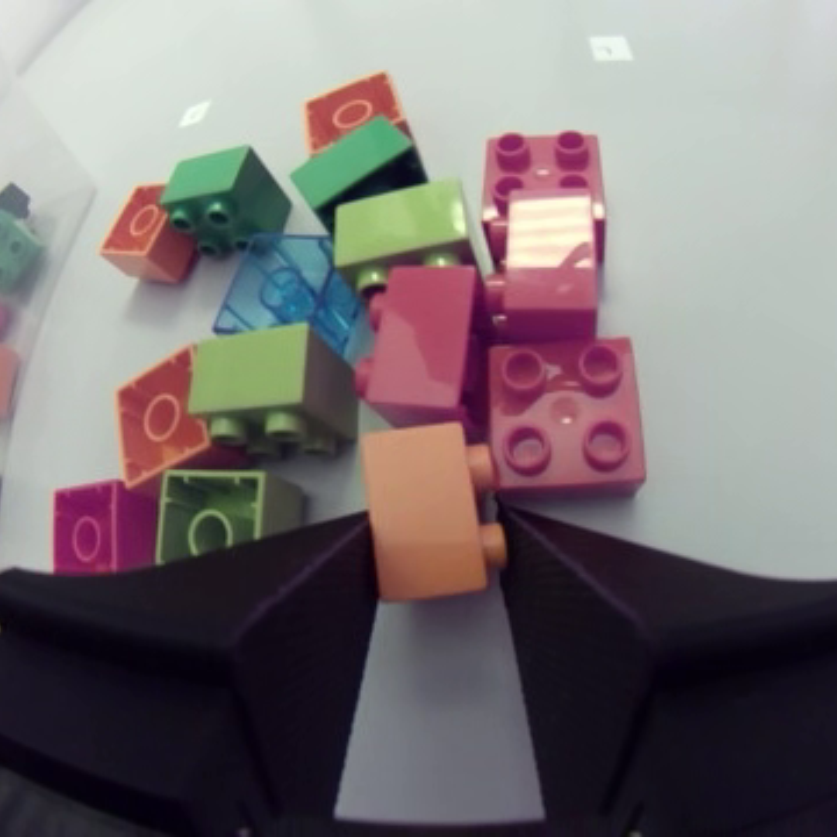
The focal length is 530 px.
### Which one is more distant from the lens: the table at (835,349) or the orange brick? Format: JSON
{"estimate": "table"}

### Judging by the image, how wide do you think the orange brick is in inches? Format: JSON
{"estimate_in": 0.8}

